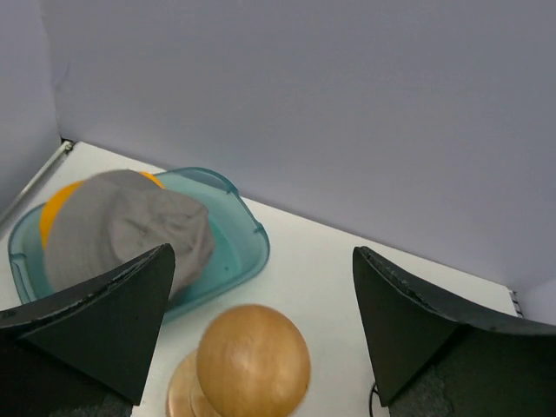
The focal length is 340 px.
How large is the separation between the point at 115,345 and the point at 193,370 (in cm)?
45.5

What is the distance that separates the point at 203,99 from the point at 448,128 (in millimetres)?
421

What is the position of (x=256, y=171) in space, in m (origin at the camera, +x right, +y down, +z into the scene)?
(-0.040, -0.084, 0.706)

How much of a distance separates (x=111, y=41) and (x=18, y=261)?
0.359m

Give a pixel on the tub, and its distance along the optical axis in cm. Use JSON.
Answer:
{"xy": [244, 252], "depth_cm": 64.3}

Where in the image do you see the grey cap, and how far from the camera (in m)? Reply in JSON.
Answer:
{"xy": [131, 229], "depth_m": 0.431}

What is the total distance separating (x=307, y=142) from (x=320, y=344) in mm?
371

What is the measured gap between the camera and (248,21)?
0.488 metres

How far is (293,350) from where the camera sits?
35.8 centimetres

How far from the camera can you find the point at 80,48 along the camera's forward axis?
1.815 ft

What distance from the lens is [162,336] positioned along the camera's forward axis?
1.760 feet

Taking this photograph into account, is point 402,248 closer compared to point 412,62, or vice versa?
point 412,62

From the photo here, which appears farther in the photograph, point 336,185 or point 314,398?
point 336,185

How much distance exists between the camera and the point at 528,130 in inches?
21.90

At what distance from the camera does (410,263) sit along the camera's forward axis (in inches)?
32.41

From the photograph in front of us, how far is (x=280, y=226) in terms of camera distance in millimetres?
754

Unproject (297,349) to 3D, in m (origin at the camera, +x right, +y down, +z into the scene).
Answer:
(0.023, 0.147, 0.364)

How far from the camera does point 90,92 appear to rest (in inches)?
24.22

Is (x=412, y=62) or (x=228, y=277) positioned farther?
(x=228, y=277)
